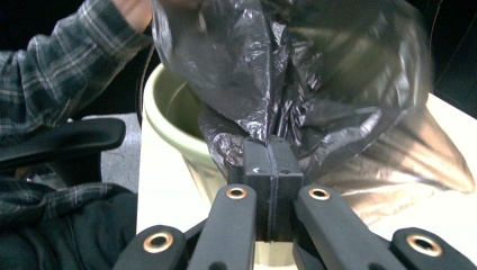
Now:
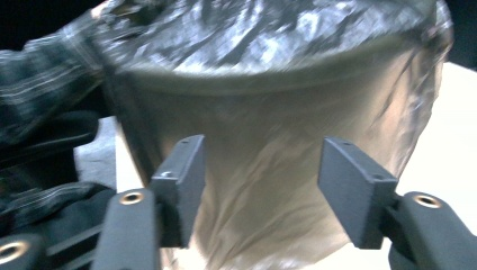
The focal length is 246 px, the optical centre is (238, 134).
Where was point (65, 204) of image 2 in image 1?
[87, 201]
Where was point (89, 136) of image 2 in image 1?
[117, 142]
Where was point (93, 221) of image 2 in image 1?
[112, 221]
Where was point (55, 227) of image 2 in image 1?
[78, 222]
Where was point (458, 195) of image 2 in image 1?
hidden
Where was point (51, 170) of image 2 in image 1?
[78, 168]
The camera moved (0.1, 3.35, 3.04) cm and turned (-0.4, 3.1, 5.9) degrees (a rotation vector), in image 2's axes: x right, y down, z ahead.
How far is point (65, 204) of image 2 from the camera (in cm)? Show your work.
In image 1: (87, 201)
Lens distortion: small
Corrected for the turn = (87, 201) rotated by (0.4, -3.1, -5.9) degrees = (76, 218)
Disparity in y = 218 − 204 = 14 px
Pixels from centre = 218 − 134 = 84 px
Depth = (focal length × move down − pixels from centre × move ahead) / disparity = (246 × 3.35 − 84 × 3.04) / 14 = (824.1 − 255.36) / 14 = 568.74 / 14 = 40.6 cm
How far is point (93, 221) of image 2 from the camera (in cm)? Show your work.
In image 1: (112, 221)
Lens distortion: small
Corrected for the turn = (112, 221) rotated by (0.4, -3.1, -5.9) degrees = (105, 235)
Disparity in y = 235 − 221 = 14 px
Pixels from centre = 235 − 134 = 101 px
Depth = (focal length × move down − pixels from centre × move ahead) / disparity = (246 × 3.35 − 101 × 3.04) / 14 = (824.1 − 307.04) / 14 = 517.06 / 14 = 36.9 cm
